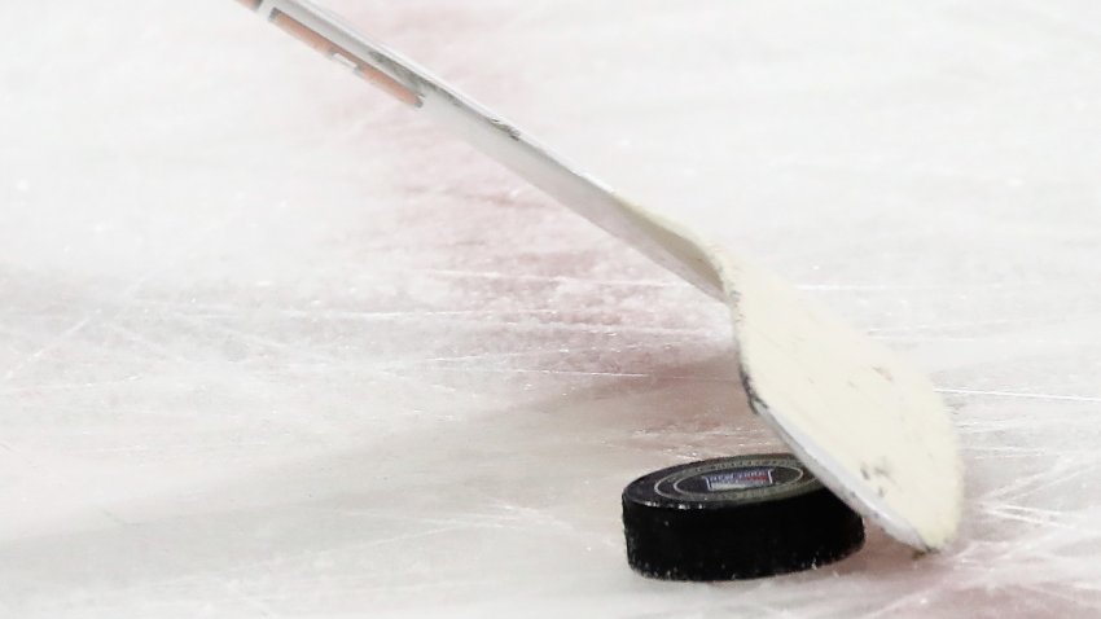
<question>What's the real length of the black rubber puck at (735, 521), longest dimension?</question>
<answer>approx. 7.6 cm</answer>
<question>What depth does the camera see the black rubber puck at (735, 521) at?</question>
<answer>approx. 69.2 cm</answer>
